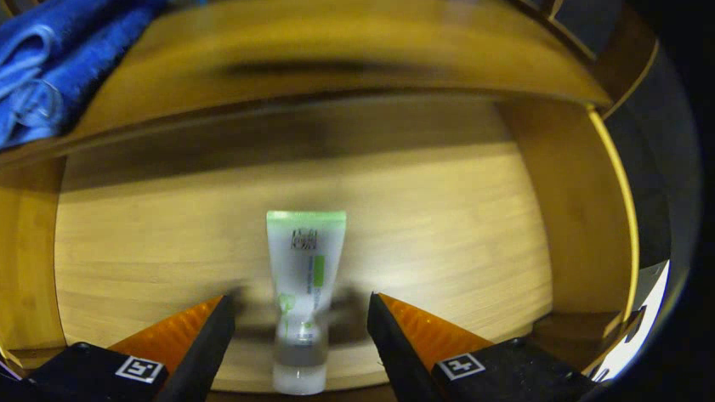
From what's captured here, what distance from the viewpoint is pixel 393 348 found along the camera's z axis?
103mm

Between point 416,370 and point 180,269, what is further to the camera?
point 180,269

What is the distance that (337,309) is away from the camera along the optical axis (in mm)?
176

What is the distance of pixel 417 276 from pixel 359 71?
15.4 centimetres

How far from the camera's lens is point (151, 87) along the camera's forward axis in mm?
96

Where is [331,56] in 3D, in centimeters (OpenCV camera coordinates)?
(-0.9, -7.6, 11.2)

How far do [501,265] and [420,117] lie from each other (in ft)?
0.538

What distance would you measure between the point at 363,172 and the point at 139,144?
0.220 metres

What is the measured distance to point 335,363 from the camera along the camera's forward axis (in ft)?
0.529

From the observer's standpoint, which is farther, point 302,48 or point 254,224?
point 254,224

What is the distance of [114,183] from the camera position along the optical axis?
0.187m

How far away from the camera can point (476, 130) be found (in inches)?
9.75

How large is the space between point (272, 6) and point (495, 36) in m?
0.154

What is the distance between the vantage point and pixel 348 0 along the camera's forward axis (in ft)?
0.463

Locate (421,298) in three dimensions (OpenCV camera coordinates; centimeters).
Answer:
(4.8, 7.9, 18.4)

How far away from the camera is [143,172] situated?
0.195m

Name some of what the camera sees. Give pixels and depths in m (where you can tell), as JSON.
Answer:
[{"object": "countertop", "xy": [345, 44], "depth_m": 0.117}, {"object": "folded blue towel", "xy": [40, 70]}, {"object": "wooden drawer", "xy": [24, 274]}]

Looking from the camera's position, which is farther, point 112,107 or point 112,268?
point 112,268
